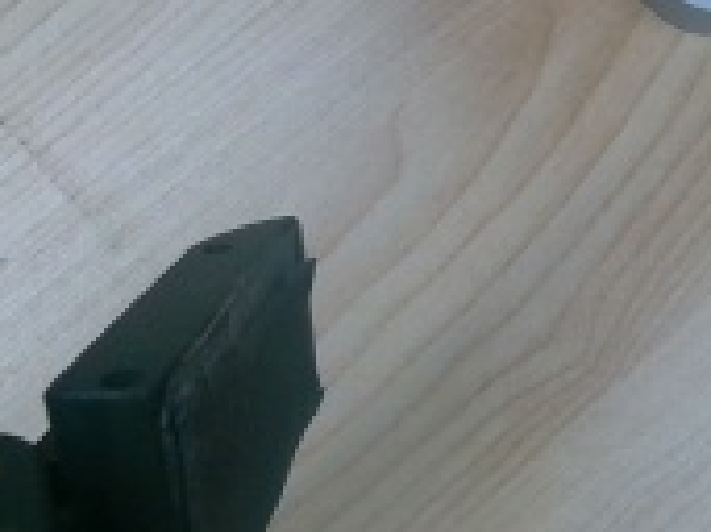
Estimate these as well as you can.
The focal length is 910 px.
Camera-wise, the spot at pixel (31, 322) or the spot at pixel (85, 455), which is closer? Return JSON.
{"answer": "spot at pixel (85, 455)"}
Guess how far the spot at pixel (455, 214) is from the lens. In mm, please. Return JSON.
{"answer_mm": 221}
How far does the spot at pixel (6, 421) lie from the point of view of this shot? In mm, please. Return JSON.
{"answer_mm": 222}
